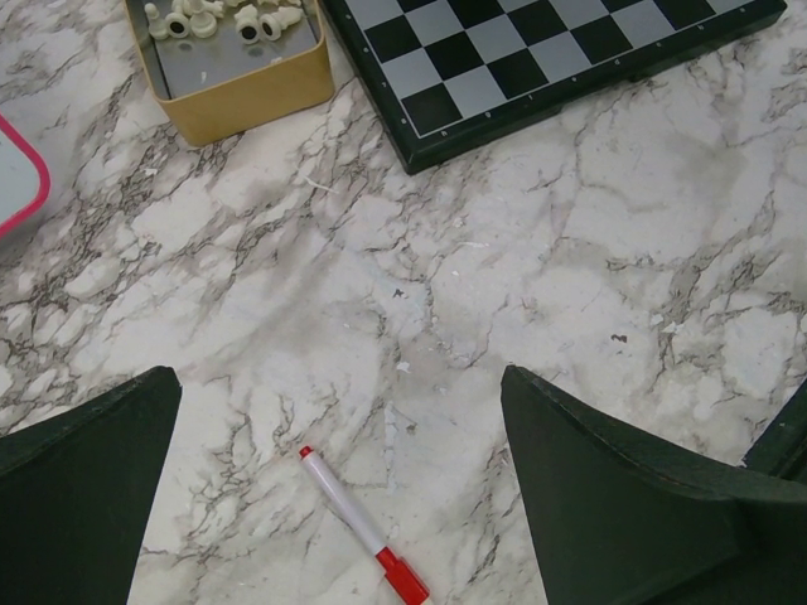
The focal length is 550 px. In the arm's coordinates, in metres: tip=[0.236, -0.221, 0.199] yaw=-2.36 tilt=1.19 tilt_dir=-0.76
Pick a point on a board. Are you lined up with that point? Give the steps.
Board: at (472, 66)
Where the gripper would land, going straight down: (373, 438)
Error right in the picture ~ 0.073 m
Error up in the picture ~ 0.242 m
Picture right, in the arm's axes = (cos(yaw), sin(yaw)) = (cos(-2.36), sin(-2.36)) = (-0.710, -0.704)
Picture up, in the arm's axes = (-sin(yaw), cos(yaw)) = (0.704, -0.710)
Move = error right * picture right + error up * picture up = 0.073 * (-0.710, -0.704) + 0.242 * (0.704, -0.710) = (0.119, -0.223) m
New position = tip + move = (0.236, -0.221) + (0.119, -0.223) = (0.355, -0.444) m
Length of the move = sqrt(0.119**2 + (-0.223)**2) = 0.253 m
Lined up (within 0.02 m)? 0.253 >= 0.02, so no
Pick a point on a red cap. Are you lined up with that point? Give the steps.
Red cap: at (394, 566)
Where the gripper would land, going straight down: (373, 438)
Error right in the picture ~ 0.011 m
Error up in the picture ~ -0.069 m
Picture right, in the arm's axes = (cos(yaw), sin(yaw)) = (cos(-2.36), sin(-2.36)) = (-0.710, -0.704)
Picture up, in the arm's axes = (-sin(yaw), cos(yaw)) = (0.704, -0.710)
Move = error right * picture right + error up * picture up = 0.011 * (-0.710, -0.704) + (-0.069) * (0.704, -0.710) = (-0.056, 0.041) m
New position = tip + move = (0.236, -0.221) + (-0.056, 0.041) = (0.180, -0.180) m
Length of the move = sqrt((-0.056)**2 + 0.041**2) = 0.069 m
Lined up (within 0.02 m)? 0.069 >= 0.02, so no
